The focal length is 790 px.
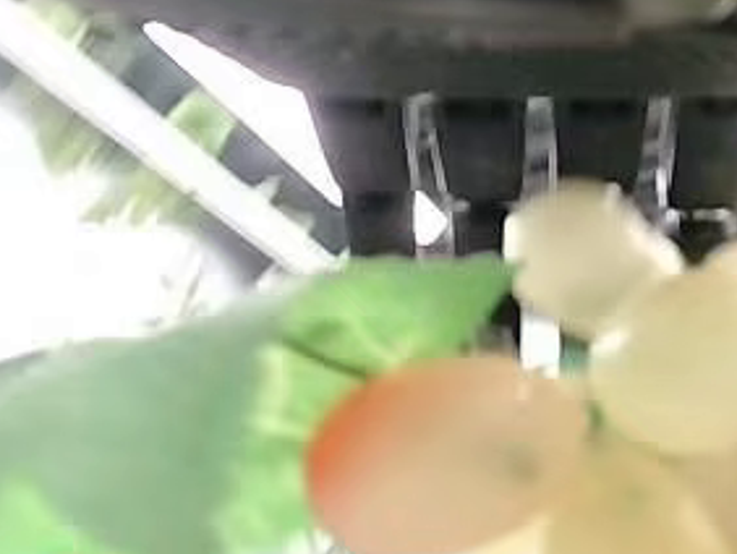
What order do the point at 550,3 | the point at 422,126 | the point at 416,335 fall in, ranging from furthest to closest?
1. the point at 422,126
2. the point at 416,335
3. the point at 550,3

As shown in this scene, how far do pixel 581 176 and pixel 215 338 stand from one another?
0.171 ft

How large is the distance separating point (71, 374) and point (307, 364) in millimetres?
29

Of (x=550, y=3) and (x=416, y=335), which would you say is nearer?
(x=550, y=3)

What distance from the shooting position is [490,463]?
75 mm

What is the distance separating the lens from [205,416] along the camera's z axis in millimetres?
93

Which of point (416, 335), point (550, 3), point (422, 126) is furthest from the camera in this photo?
point (422, 126)

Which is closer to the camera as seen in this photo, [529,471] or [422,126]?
[529,471]

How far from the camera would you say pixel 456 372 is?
0.078m

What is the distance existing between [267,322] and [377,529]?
2.5 centimetres

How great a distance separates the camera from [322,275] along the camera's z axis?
8.9 centimetres

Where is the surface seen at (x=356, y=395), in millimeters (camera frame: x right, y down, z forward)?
(-1, 12, 82)

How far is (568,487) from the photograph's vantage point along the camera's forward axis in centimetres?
7.7

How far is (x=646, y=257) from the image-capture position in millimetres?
97

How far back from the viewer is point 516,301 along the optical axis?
0.329 feet

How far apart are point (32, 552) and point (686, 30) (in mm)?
68

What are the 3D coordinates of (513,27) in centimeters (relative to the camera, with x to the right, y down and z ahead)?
(1.2, -2.0, 6.4)

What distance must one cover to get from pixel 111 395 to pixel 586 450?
0.178 feet

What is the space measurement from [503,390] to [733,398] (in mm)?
23

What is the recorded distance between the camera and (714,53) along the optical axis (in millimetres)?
72

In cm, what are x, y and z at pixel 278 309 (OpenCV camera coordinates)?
(-0.9, 0.4, 8.9)

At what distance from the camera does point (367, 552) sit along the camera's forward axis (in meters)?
0.079
